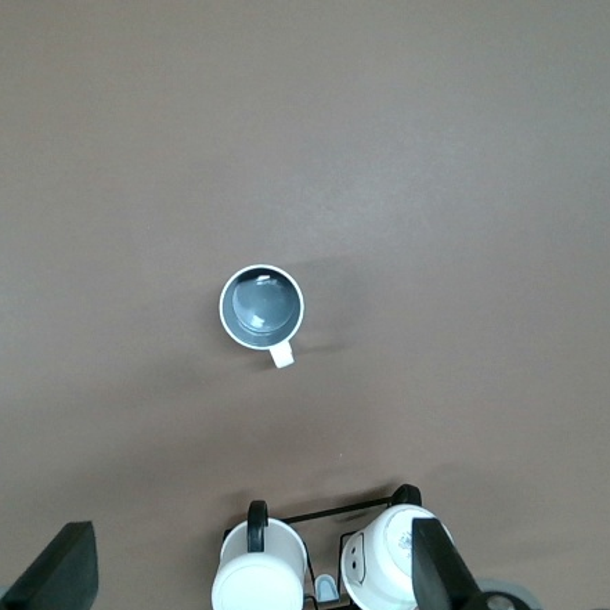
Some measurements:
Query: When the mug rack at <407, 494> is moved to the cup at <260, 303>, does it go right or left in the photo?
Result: Left
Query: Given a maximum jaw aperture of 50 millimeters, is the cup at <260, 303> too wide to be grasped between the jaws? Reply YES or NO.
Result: YES
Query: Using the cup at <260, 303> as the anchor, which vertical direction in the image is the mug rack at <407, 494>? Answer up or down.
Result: Down
